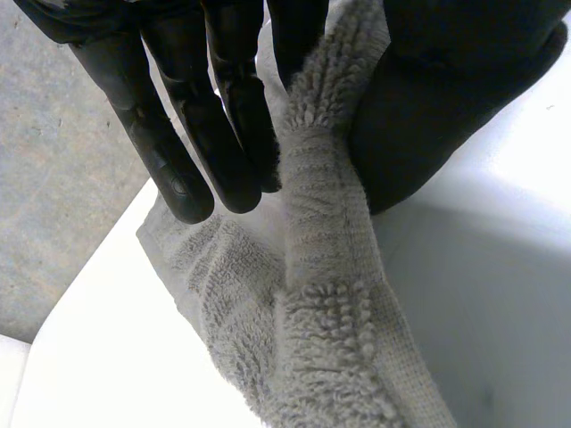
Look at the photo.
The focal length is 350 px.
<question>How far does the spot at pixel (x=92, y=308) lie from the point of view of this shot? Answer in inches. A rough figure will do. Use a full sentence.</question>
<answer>The range from the camera to the spot at pixel (x=92, y=308) is 17 in.</answer>
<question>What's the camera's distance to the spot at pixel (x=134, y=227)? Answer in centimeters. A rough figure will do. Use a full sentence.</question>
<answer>Relative to the camera, the spot at pixel (x=134, y=227) sits at a depth of 51 cm.</answer>
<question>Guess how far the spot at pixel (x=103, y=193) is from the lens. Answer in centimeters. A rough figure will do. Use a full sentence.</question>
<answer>Measured from the camera, the spot at pixel (x=103, y=193) is 58 cm away.</answer>
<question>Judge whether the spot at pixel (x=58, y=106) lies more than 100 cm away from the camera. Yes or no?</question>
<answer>no</answer>
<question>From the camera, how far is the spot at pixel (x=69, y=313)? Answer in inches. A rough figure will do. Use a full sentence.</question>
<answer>In this image, the depth of the spot at pixel (x=69, y=313) is roughly 19 in.</answer>
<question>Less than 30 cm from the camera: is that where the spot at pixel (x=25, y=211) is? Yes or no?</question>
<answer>no</answer>
